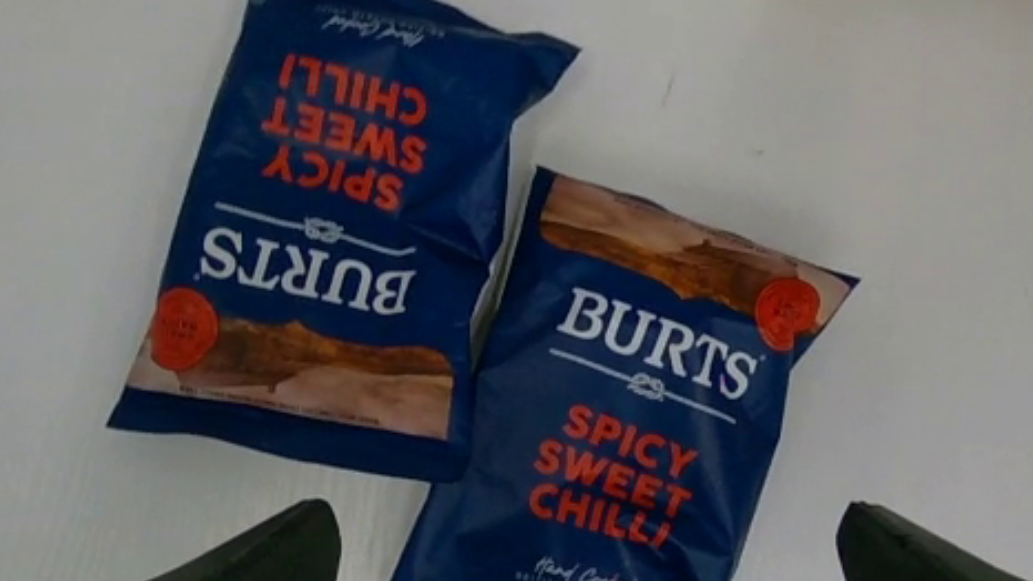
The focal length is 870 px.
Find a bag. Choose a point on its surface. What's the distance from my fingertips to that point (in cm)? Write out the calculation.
Where the fingertips would meet: at (595, 528), depth ≈ 14.9 cm
Bag: at (340, 229), depth ≈ 32.5 cm
Ahead = object depth − fingertip depth = 32.5 − 14.9 = 17.6 cm
Right of the fingertips ≈ -9.8 cm
Down from the fingertips ≈ -9.0 cm
Distance = √(ahead² + right² + down²) = √(17.6² + (-9.8)² + (-9.0)²) = 22.1 cm
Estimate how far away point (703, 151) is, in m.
0.37
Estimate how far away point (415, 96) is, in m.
0.32
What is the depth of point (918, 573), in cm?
11.7
